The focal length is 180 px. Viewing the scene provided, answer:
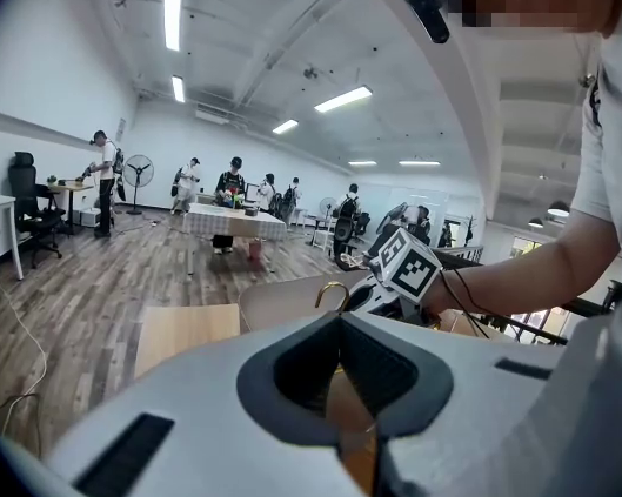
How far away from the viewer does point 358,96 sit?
199.3 centimetres

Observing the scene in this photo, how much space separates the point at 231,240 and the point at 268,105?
3995 mm

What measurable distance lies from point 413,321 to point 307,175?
6495 millimetres

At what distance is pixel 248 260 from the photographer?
113.23 inches

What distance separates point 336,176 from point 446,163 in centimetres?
411.0

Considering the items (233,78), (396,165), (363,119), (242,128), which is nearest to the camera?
(233,78)

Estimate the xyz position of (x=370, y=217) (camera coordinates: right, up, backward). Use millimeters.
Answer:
(1983, 1003, -5588)

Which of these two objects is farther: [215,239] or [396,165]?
[396,165]

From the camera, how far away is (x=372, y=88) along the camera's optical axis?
8.506 ft

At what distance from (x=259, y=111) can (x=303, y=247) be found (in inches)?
171.13

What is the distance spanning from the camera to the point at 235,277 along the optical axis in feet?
7.39

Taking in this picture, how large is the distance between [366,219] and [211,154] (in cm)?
524.6

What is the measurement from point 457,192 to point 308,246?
16.002ft

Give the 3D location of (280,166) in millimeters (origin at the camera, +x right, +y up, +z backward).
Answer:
(-1088, 2776, -5649)

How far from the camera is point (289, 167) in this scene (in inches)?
228.43

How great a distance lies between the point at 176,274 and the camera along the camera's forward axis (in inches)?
75.74

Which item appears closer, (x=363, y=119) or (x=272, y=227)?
(x=272, y=227)

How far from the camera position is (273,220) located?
2.49 meters

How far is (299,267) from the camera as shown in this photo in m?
2.99

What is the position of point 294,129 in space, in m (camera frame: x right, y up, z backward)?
(-0.658, 4.068, -5.350)

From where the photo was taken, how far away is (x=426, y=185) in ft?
15.68

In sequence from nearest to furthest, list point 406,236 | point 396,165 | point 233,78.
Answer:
1. point 406,236
2. point 233,78
3. point 396,165

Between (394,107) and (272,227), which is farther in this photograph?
(394,107)
